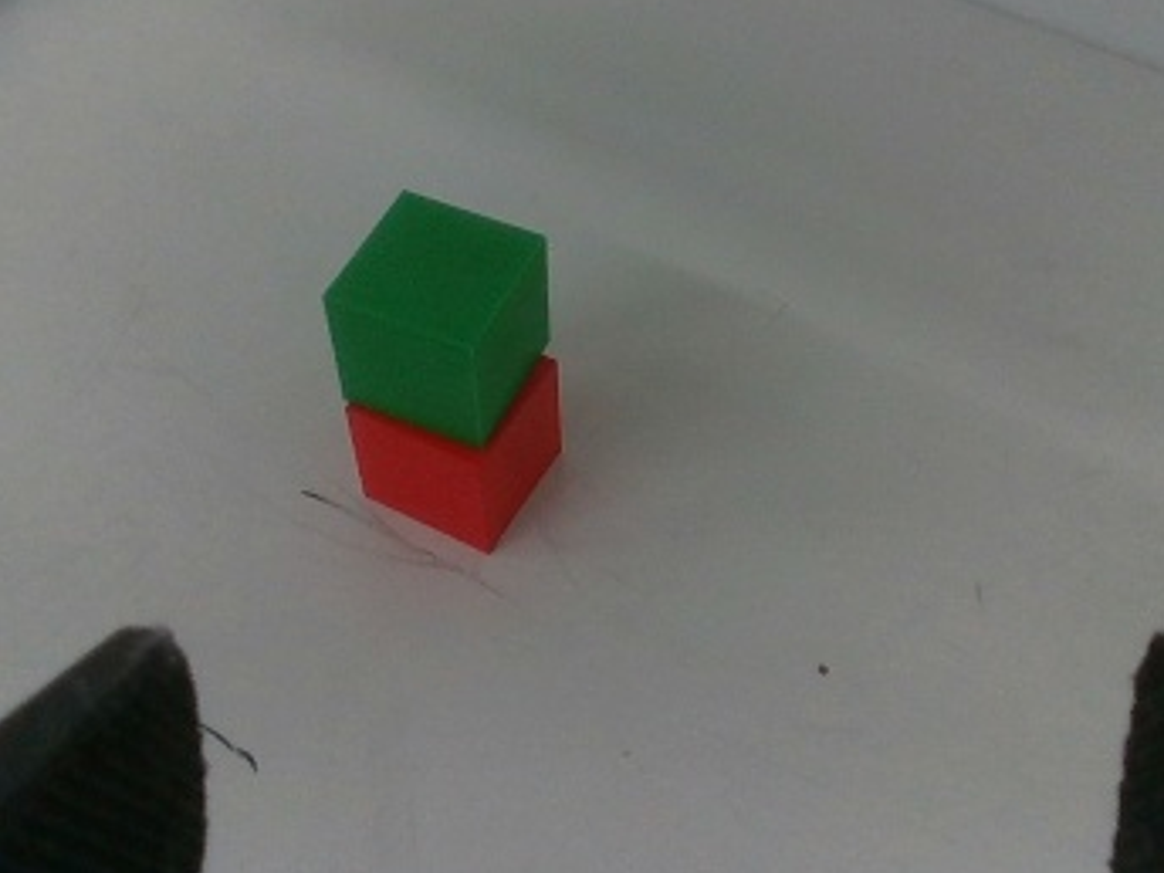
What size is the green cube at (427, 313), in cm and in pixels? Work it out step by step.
Real size ≈ 7.0 cm
Edge pixels: (333, 282), (538, 351)
Size in the image = √((538 − 333)² + (351 − 282)²) = 216 px
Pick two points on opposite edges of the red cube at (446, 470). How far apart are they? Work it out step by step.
Real size ≈ 6.8 cm
Edge pixels: (365, 492), (558, 442)
Size in the image = √((558 − 365)² + (492 − 442)²) = 199 px
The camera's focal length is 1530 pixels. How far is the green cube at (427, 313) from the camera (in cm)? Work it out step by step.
Depth = focal length × real size ÷ size in the image = 1530 × 7.0 ÷ 216 = 49.6 cm
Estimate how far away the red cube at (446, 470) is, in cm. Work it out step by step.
Depth = focal length × real size ÷ size in the image = 1530 × 6.8 ÷ 199 = 52.3 cm
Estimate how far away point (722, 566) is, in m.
0.512
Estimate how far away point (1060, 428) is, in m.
0.552
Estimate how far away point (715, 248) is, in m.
0.599
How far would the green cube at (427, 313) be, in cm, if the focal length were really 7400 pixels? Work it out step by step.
Depth = focal length × real size ÷ size in the image = 7400 × 7.0 ÷ 216 = 239.8 cm
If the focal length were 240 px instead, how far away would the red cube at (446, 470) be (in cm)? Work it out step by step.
Depth = focal length × real size ÷ size in the image = 240 × 6.8 ÷ 199 = 8.2 cm
